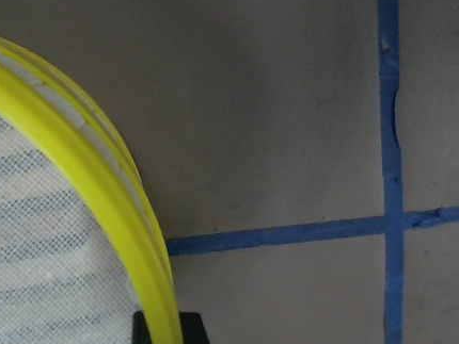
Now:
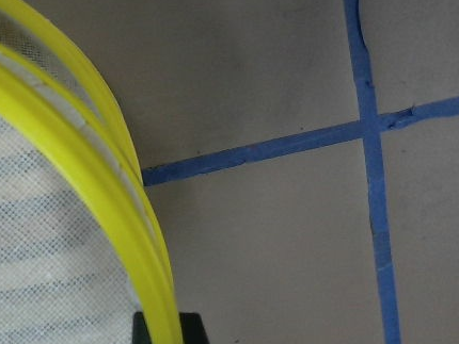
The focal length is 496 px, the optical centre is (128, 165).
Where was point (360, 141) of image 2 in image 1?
[382, 236]
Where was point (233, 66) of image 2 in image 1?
[259, 149]
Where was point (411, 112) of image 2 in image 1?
[438, 213]
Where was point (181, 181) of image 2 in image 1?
[195, 256]
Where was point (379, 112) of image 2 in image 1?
[405, 210]
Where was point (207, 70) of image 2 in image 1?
[233, 150]
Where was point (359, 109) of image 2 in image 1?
[384, 204]
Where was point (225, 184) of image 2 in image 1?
[239, 264]
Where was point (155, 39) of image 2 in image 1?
[184, 114]
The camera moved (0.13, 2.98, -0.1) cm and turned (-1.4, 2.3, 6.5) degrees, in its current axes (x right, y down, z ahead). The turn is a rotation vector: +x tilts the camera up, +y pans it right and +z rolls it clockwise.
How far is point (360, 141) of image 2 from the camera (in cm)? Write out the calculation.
Same point in image 1: (382, 236)
Lens distortion: small
With the camera's turn undone = (382, 236) rotated by (1.4, -2.3, -6.5) degrees = (362, 195)
Shift in y = 195 - 141 = 54 px
Pixels from centre = 195 - 165 = 30 px
Depth = (focal length * move down - pixels from centre * move ahead) / shift = (496 * 2.98 - 30 * (-0.1)) / 54 = (1478.08 - (-3)) / 54 = 1481.08 / 54 = 27.4 cm
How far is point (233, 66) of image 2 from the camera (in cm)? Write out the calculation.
Same point in image 1: (259, 149)
Lens distortion: small
With the camera's turn undone = (259, 149) rotated by (1.4, -2.3, -6.5) degrees = (235, 124)
Shift in y = 124 - 66 = 58 px
Pixels from centre = 124 - 165 = -41 px
Depth = (focal length * move down - pixels from centre * move ahead) / shift = (496 * 2.98 - (-41) * (-0.1)) / 58 = (1478.08 - 4.1) / 58 = 1473.98 / 58 = 25.4 cm
